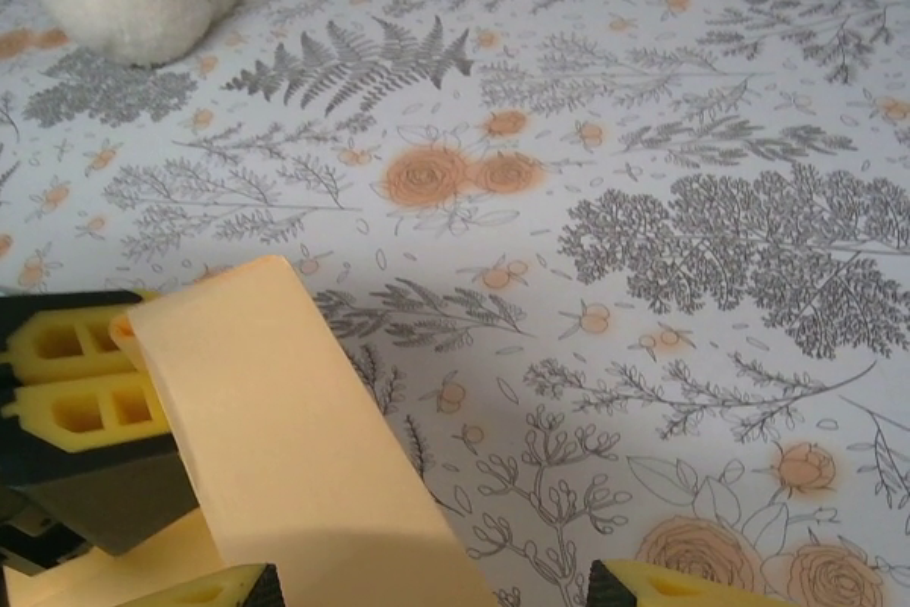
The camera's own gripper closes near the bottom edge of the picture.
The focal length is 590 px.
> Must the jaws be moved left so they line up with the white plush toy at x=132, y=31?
Yes
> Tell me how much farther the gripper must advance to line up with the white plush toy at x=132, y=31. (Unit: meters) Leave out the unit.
0.34
